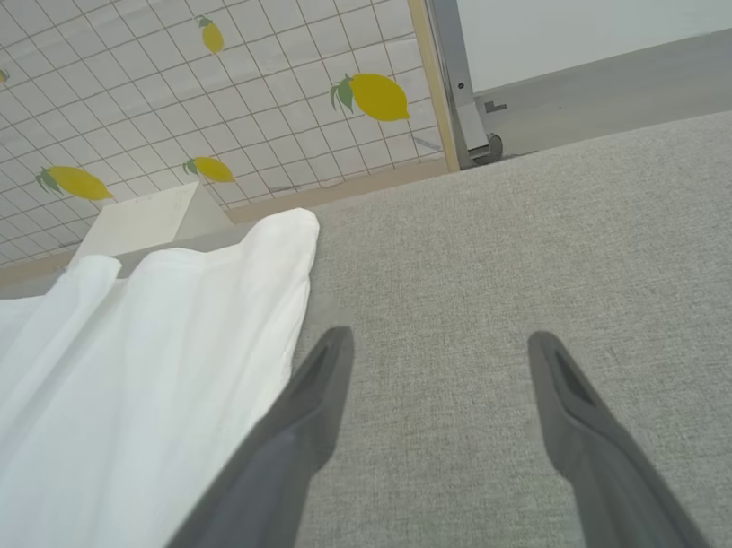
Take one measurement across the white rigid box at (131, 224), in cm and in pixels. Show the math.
Actual size ~ 23.7 cm
Edges: (85, 237), (216, 203)
Size in pixels = sqrt((216 - 85)**2 + (237 - 203)**2) = 135 px
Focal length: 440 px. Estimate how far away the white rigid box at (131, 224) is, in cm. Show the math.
Distance = focal length * actual size / size in pixels = 440 * 23.7 / 135 = 77.2 cm
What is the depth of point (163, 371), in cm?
22.4
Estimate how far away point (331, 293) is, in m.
0.235
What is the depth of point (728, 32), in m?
0.780
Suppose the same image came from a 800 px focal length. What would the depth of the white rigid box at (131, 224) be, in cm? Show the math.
Distance = focal length * actual size / size in pixels = 800 * 23.7 / 135 = 140.4 cm
